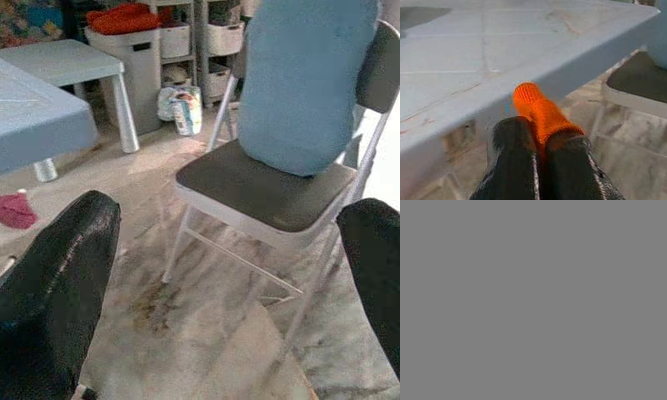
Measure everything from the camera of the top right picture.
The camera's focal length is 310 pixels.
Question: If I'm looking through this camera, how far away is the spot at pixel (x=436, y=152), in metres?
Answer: 0.229 metres.

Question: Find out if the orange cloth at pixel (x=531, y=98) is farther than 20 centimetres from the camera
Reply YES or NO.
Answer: NO.

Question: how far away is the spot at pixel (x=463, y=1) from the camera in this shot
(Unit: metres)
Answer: 0.548 metres.

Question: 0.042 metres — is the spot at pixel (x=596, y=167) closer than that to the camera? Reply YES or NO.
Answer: NO.

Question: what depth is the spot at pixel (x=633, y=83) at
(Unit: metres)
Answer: 0.953 metres.

